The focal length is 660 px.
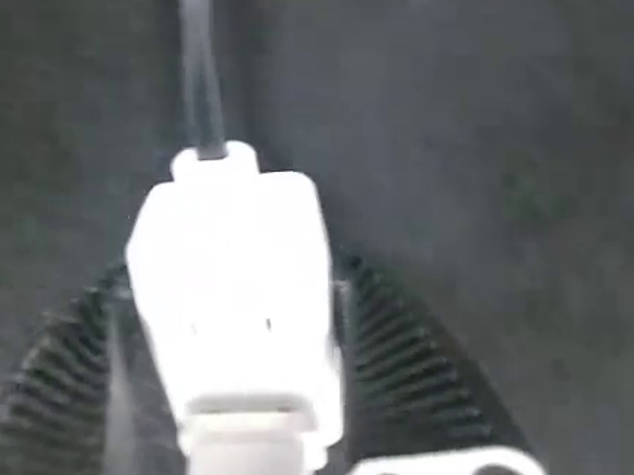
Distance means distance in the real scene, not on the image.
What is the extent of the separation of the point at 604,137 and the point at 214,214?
0.212 feet

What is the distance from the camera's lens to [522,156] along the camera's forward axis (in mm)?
114

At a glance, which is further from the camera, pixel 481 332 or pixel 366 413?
pixel 481 332

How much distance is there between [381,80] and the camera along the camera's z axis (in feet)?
0.348

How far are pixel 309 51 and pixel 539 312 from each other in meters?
0.068

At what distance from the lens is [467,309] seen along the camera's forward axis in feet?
0.433

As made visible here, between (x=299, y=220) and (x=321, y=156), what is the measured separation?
0.015 meters

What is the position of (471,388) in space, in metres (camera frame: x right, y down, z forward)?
(0.022, 0.021, 0.098)

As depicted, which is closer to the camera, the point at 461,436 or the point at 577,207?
the point at 461,436

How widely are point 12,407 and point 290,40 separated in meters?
0.066

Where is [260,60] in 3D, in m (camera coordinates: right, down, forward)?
(-0.009, -0.028, 0.104)

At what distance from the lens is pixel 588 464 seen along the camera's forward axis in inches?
6.14

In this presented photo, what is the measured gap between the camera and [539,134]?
0.112 meters

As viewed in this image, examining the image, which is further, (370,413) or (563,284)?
(563,284)

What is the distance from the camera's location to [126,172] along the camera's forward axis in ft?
0.375

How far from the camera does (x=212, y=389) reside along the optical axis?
0.111 m

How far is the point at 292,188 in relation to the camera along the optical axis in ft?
0.352

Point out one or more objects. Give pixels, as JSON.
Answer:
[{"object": "white plug", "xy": [229, 283]}]
